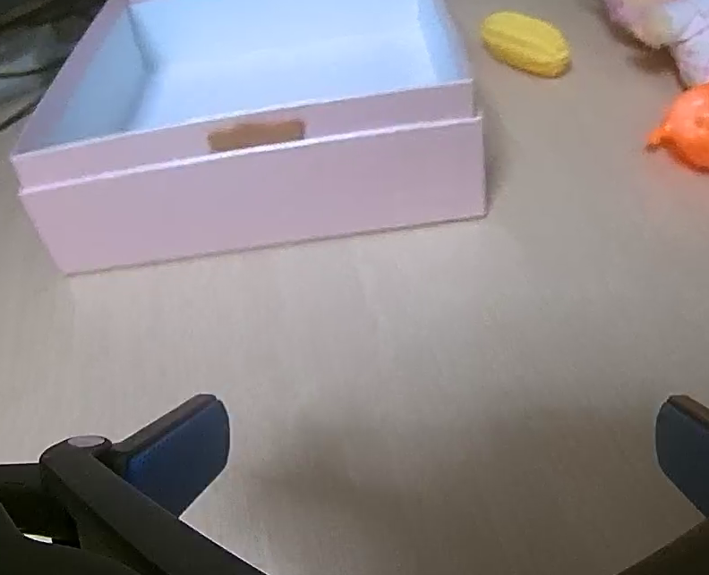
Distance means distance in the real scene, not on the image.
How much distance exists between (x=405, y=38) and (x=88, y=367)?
27.5 cm

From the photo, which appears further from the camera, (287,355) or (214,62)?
(214,62)

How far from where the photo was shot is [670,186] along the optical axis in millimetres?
286

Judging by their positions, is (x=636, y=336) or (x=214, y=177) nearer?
(x=636, y=336)

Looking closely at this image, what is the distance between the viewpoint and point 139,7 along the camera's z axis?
395 mm

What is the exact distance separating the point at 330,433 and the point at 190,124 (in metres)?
0.125

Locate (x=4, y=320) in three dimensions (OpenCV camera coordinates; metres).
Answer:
(-0.165, 0.018, 0.285)

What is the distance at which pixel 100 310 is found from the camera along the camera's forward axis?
281mm

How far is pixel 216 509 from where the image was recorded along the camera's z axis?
0.693 ft

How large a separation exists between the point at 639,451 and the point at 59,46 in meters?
0.472

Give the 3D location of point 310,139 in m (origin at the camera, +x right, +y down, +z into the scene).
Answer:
(-0.017, -0.056, 0.251)

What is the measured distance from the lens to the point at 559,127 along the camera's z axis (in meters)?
0.329

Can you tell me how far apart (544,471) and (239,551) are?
0.100 meters

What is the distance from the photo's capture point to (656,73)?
35.5cm

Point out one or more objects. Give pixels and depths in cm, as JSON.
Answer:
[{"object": "yellow toy", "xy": [524, 44], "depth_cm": 35.2}, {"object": "orange toy", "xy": [705, 127], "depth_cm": 27.2}, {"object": "pink box", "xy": [258, 194], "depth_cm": 26.7}]

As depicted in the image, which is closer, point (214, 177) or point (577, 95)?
point (214, 177)

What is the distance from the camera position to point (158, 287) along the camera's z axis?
28.5cm

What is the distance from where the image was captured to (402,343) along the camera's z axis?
9.76 inches
